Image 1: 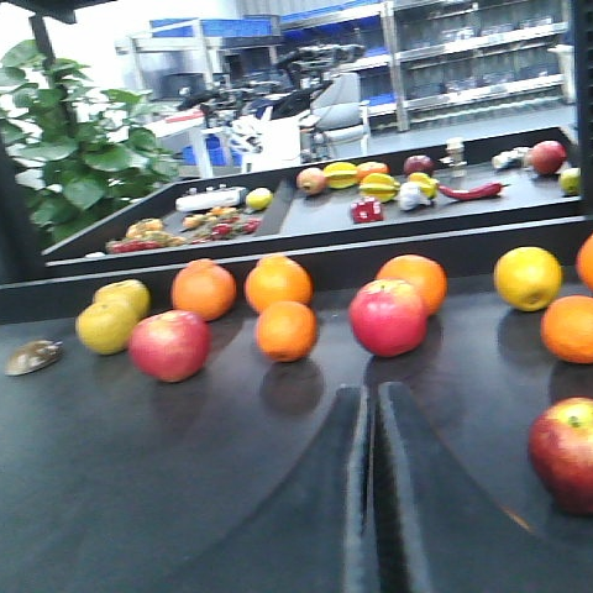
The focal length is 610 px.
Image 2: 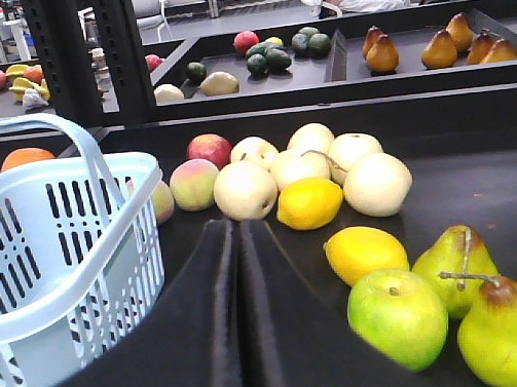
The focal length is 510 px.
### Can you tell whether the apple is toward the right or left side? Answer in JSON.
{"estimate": "right"}

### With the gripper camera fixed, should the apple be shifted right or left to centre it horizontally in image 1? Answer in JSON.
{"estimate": "left"}

